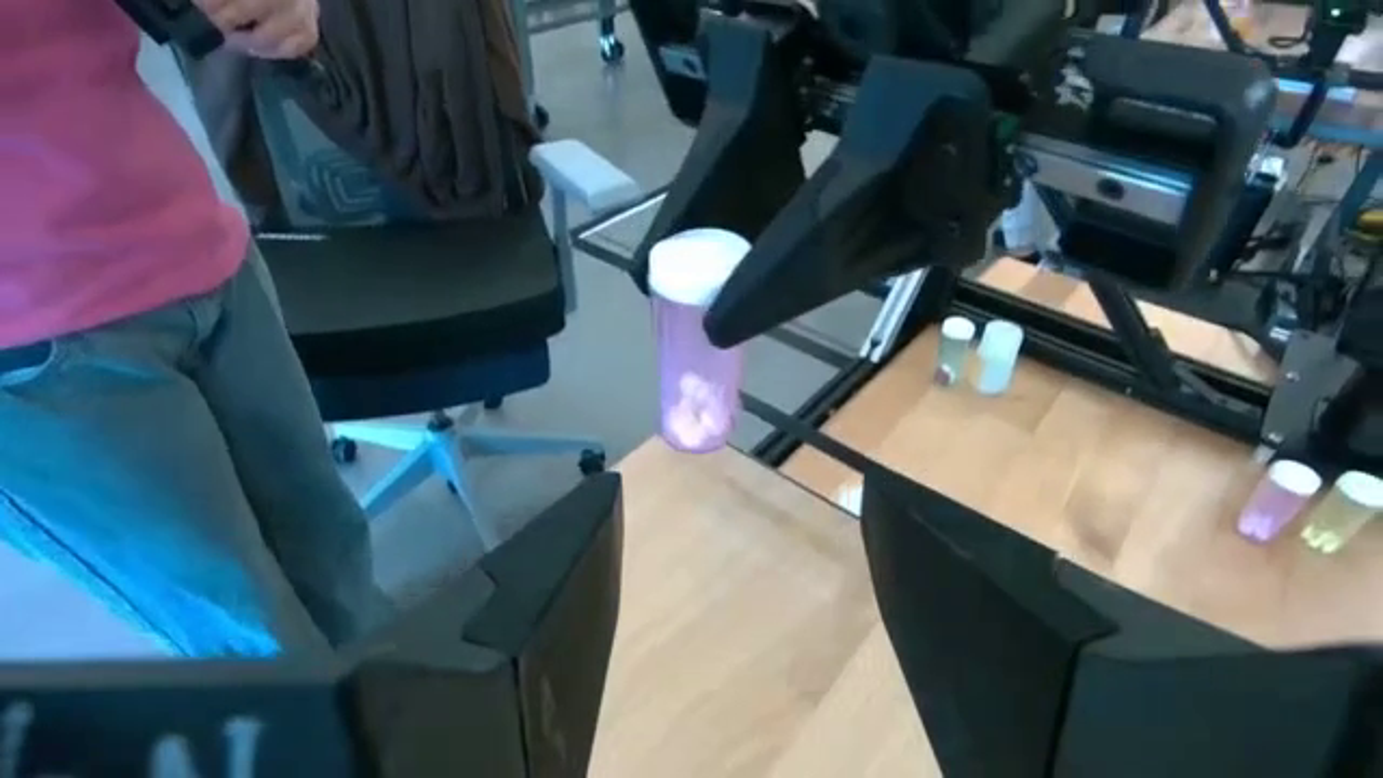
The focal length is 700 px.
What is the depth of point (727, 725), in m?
0.255
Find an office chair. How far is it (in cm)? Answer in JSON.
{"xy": [433, 282], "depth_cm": 116.7}
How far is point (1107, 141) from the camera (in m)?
0.159
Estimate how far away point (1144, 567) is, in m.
0.491
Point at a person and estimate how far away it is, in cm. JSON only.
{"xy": [130, 325], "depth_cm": 67.1}
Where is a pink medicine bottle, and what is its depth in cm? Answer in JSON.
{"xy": [696, 357], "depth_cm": 18.5}
